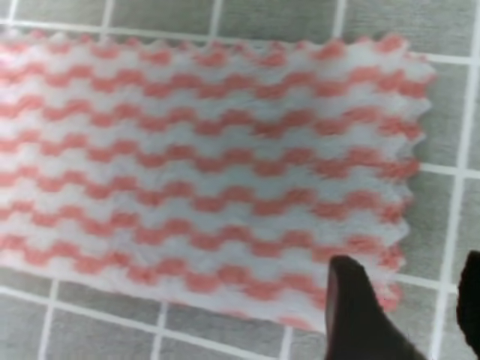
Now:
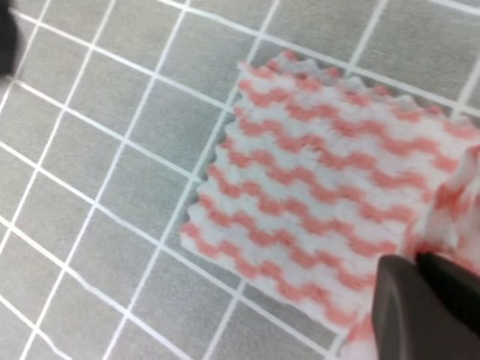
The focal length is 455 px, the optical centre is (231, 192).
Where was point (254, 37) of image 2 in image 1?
out of view
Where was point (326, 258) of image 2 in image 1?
[24, 207]
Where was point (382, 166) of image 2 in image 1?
[54, 103]
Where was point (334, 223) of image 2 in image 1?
[24, 171]
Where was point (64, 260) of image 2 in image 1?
out of view
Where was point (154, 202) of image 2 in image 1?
out of view
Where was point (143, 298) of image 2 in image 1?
out of view
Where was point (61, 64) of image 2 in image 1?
out of view
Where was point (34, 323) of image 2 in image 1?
out of view
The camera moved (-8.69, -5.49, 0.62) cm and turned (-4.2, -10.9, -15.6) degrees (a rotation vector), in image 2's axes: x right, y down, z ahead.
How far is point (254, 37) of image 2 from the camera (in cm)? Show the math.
In image 1: out of view, so can't triangulate
Depth: about 22.5 cm
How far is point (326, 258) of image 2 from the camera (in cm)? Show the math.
In image 1: (24, 207)
Lens distortion: small
Without the rotation = (24, 207) rotated by (4.2, 10.9, 15.6) degrees = (127, 132)
Disparity in x = 127 - 326 = -199 px
Pixels from centre = 127 - 231 = -104 px
Depth = (focal length * move right - pixels from centre * move ahead) / disparity = (455 * (-8.69) - (-104) * 0.62) / (-199) = (-3953.95 - (-64.48)) / (-199) = -3889.47 / (-199) = 19.5 cm
